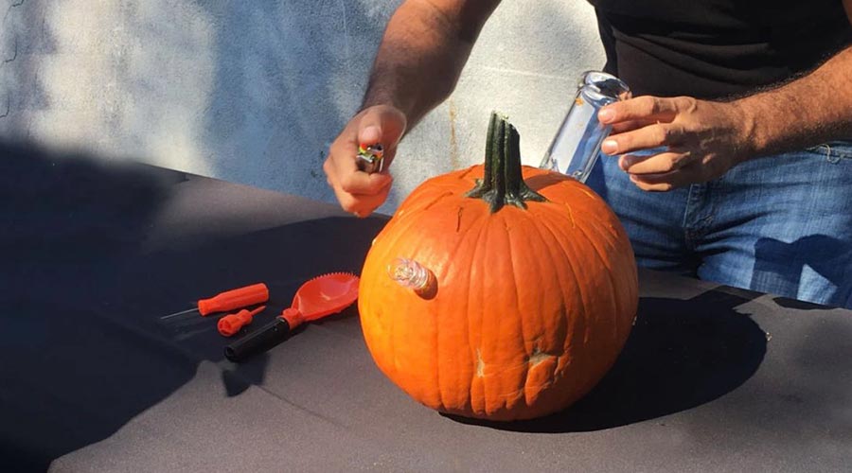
- true width of the pumpkin at x=500, y=289 (metres): 0.26
